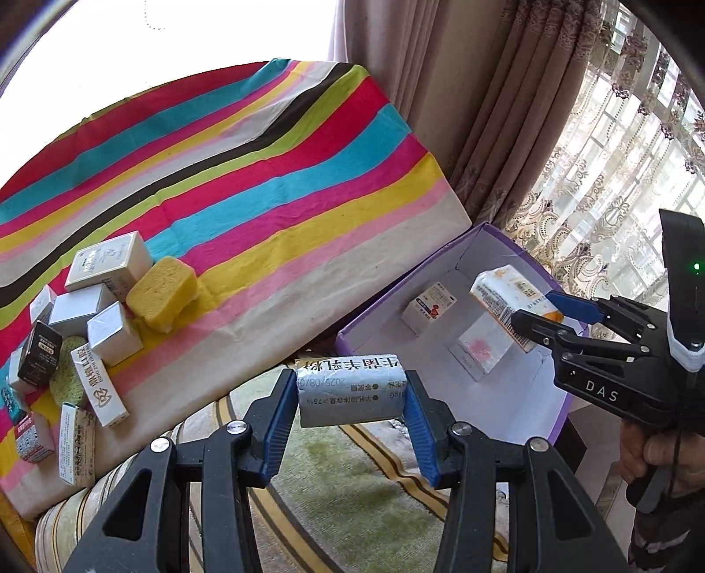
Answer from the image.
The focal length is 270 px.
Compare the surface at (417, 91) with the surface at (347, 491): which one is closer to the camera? the surface at (347, 491)
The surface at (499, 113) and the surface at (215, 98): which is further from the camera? the surface at (499, 113)
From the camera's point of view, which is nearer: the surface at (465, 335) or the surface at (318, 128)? the surface at (465, 335)
